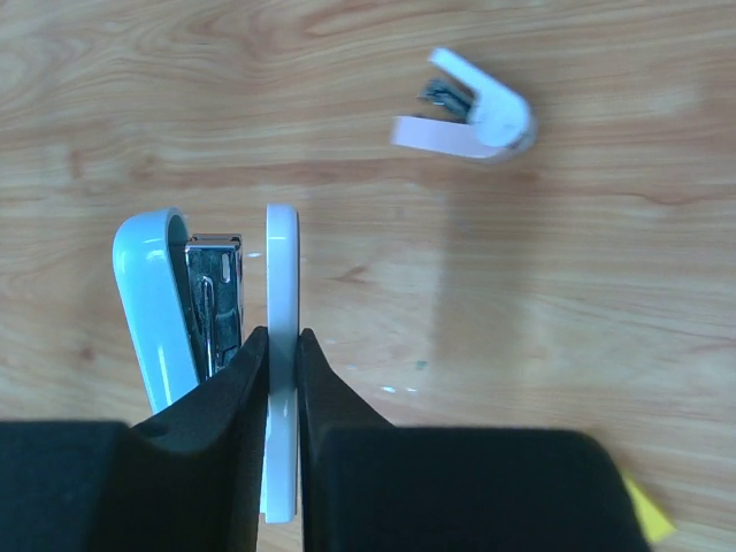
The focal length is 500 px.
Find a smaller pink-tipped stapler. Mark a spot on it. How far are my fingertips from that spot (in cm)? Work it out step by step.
Where the fingertips would meet: at (285, 338), depth: about 14.9 cm
Smaller pink-tipped stapler: at (490, 135), depth: about 23.7 cm
Ahead = object depth - fingertip depth = 23.7 - 14.9 = 8.8 cm
Right of the fingertips: about 9.5 cm
Down from the fingertips: about -8.6 cm
Straight-line distance = sqrt(ahead^2 + right^2 + down^2) = sqrt(8.8^2 + 9.5^2 + (-8.6)^2) = 15.5 cm
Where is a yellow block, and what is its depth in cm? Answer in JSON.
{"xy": [656, 526], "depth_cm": 21.8}
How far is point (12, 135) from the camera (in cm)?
48.1
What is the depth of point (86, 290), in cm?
42.9
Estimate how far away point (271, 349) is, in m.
0.128
